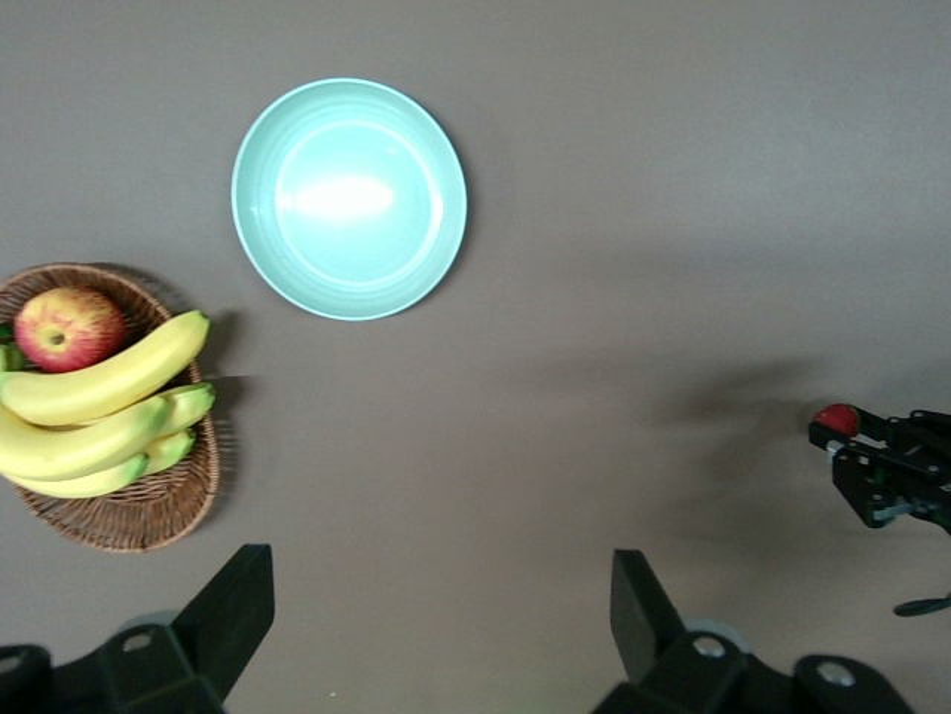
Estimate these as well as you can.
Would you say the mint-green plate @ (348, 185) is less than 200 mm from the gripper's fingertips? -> no
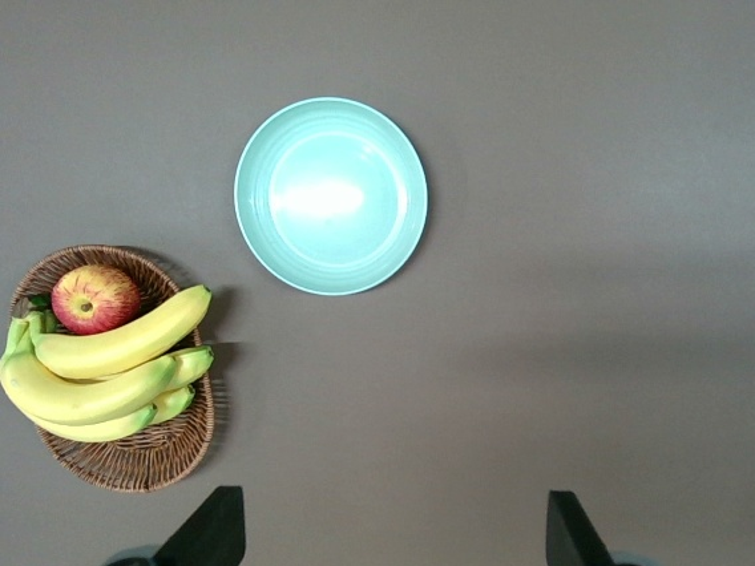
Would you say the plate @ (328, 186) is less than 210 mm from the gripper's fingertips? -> no
